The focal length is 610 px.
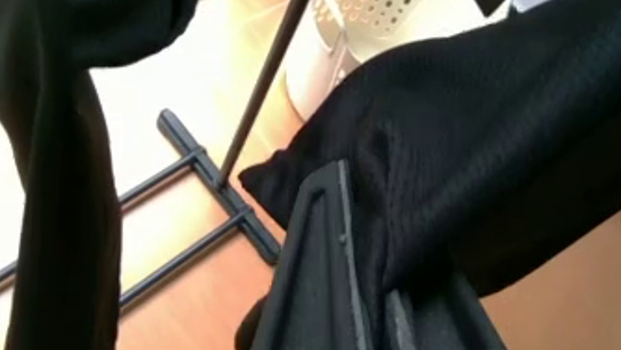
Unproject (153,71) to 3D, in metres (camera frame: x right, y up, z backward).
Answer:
(-0.336, 0.219, -1.303)

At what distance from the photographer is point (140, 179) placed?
46.68 inches

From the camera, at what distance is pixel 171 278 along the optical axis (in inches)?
44.56

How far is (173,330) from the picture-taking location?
1098 mm

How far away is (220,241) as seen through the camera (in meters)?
1.186

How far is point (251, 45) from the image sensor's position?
1.408 meters

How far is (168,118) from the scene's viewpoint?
1237mm

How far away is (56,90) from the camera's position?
17.1cm

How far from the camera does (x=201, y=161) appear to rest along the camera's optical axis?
1217 millimetres

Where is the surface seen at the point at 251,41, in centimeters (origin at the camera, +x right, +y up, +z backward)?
(-13.5, 30.5, -141.1)

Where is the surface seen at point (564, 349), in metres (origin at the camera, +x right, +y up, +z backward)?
(0.566, -0.389, -1.316)

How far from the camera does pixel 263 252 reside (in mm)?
1190
